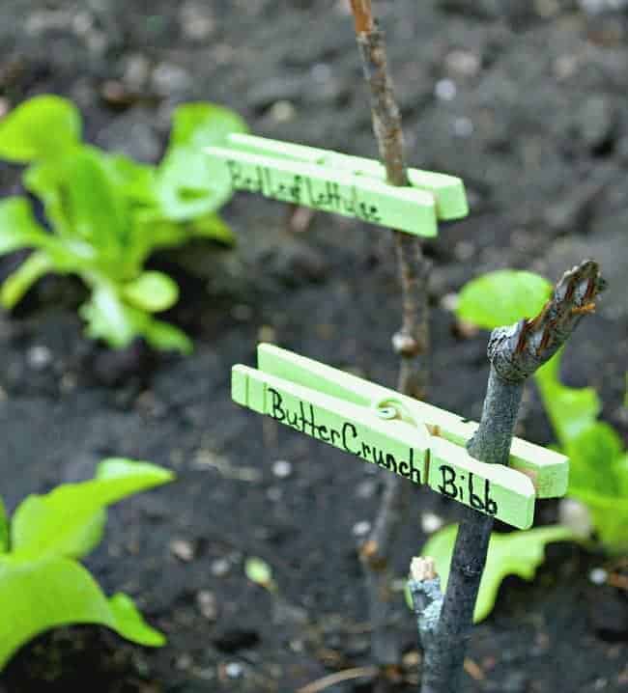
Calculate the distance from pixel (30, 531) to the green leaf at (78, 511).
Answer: 1.7 cm.
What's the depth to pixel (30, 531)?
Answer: 48.4 cm.
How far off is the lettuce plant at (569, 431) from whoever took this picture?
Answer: 55.4 cm.
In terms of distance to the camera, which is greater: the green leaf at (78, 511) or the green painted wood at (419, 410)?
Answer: The green leaf.
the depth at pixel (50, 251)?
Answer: 67.2 cm.
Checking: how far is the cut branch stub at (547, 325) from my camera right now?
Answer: 35.6 cm.
